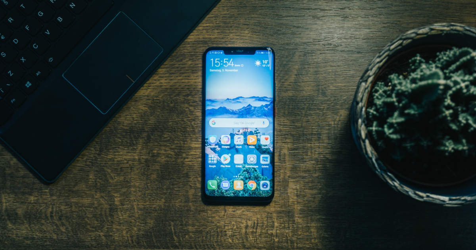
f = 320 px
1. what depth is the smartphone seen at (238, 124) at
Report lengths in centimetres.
Roughly 32.5 centimetres
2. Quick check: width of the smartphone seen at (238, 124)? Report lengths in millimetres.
Roughly 71 millimetres
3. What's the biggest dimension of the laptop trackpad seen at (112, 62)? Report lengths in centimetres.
Roughly 8.7 centimetres
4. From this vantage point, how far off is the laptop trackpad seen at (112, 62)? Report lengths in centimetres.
Roughly 31.8 centimetres
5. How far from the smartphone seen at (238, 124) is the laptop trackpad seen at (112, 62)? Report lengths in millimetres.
Roughly 141 millimetres
